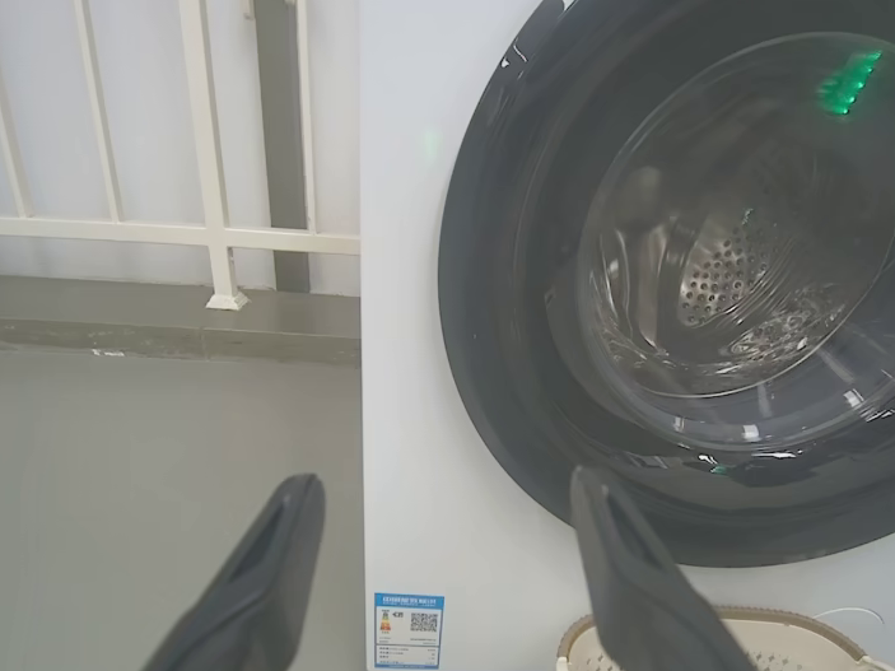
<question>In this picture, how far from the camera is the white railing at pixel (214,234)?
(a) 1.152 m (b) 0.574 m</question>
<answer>a</answer>
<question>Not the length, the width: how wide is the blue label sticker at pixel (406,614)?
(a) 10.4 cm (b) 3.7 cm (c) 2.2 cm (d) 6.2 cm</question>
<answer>d</answer>
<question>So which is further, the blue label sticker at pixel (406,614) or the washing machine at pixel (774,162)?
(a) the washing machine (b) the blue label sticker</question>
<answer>b</answer>
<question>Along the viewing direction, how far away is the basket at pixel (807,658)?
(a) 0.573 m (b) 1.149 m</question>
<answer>a</answer>
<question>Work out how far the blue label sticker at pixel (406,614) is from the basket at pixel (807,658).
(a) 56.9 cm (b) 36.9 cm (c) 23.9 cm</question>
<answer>b</answer>
